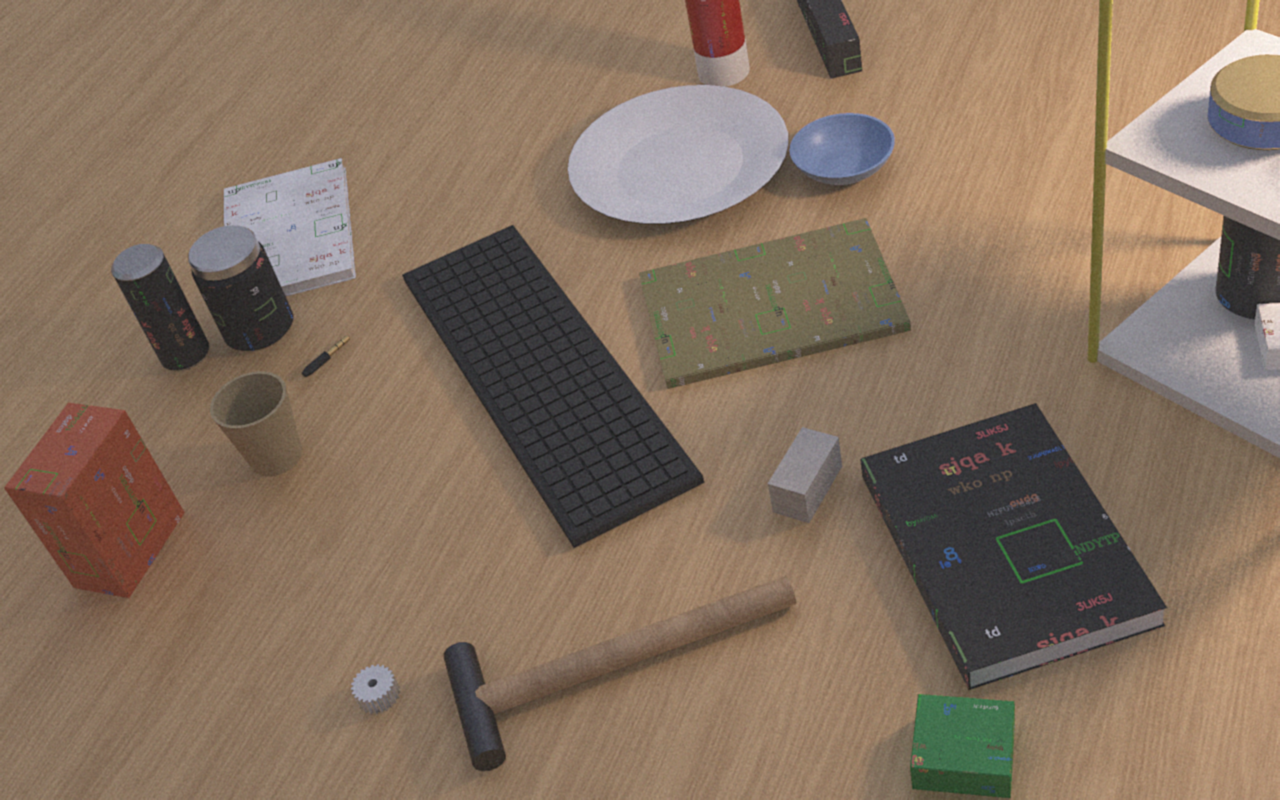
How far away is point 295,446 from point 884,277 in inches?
23.05

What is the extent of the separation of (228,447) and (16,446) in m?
0.235

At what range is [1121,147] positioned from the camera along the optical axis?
1.258 metres

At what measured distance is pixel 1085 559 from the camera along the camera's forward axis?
1250 mm

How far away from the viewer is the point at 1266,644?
1.197 meters

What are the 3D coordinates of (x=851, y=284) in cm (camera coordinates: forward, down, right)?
(153.7, -11.2, 20.4)

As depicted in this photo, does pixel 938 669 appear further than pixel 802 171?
No

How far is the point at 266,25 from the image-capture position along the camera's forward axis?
2105 millimetres

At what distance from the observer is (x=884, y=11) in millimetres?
1874

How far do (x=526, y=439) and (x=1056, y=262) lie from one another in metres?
0.535

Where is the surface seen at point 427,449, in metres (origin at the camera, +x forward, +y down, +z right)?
(1.498, 0.047, -0.200)

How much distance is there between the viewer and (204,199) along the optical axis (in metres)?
1.850

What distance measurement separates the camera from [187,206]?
1846 millimetres

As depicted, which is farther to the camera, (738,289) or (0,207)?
(0,207)

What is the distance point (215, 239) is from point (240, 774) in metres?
0.570

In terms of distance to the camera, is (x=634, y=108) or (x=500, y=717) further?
(x=634, y=108)

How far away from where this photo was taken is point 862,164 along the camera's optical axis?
1675 millimetres
